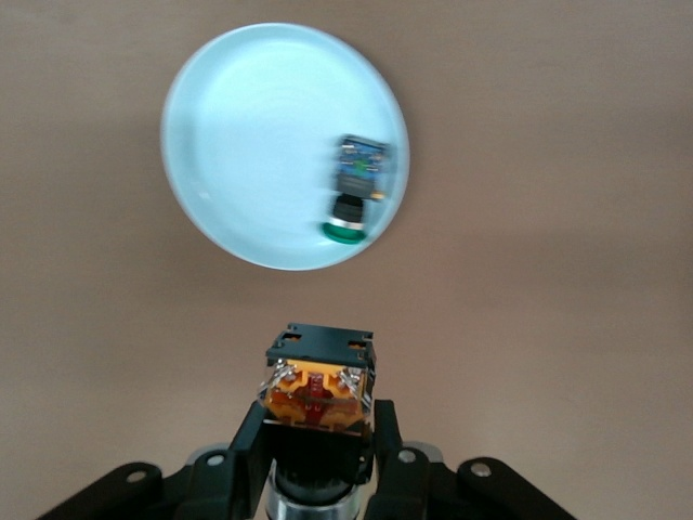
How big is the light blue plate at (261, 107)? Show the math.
Real size: about 18.4 cm
Opposite edges: (284, 24), (284, 269)
Apparent size = 269 - 24 = 245 px
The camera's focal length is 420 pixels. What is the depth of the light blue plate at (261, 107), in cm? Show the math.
Distance from the camera = focal length * real size / apparent size = 420 * 18.4 / 245 = 31.5 cm
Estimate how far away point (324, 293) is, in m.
0.39
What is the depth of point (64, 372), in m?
0.46
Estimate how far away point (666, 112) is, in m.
0.30
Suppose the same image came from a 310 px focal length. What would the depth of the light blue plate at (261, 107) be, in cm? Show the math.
Distance from the camera = focal length * real size / apparent size = 310 * 18.4 / 245 = 23.3 cm
